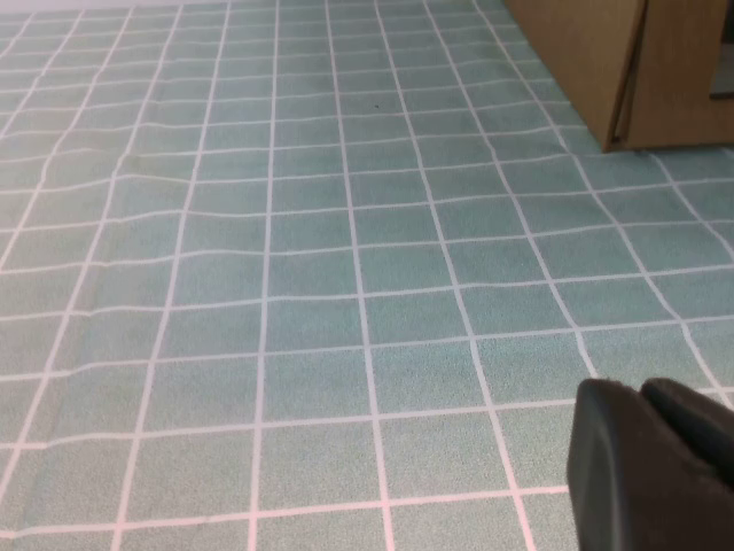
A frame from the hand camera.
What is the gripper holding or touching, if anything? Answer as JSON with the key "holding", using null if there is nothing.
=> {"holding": null}
What is the Euclidean distance between the box seen at <625, 70> and the surface at <349, 483>? (in inches) Just the number.
=> 10.6
Please tell me the depth of the surface at <186, 237> as seen from the camera. (in inches) Just the number.
=> 13.8
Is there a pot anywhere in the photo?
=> No, there is no pot in view.
depth from camera for the box seen at <625, 70>
(in inches) Just the number.
=> 14.7
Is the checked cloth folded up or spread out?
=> The checked cloth is spread out.
Depth to the surface at <65, 240>, please. (in inches) Just the number.
=> 13.8
